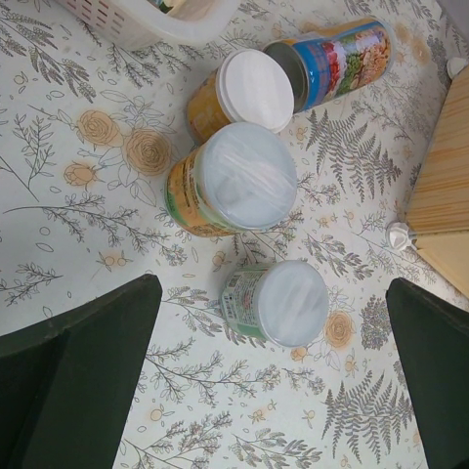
- Compared with panning right, does panning the camera left carry more or less chance of the white basket seen at (134, 15) blocking the middle of the view?
- More.
- Pulling the can seen at (329, 63) toward the side edge of the photo it's farthest from: left or right?
- Left.
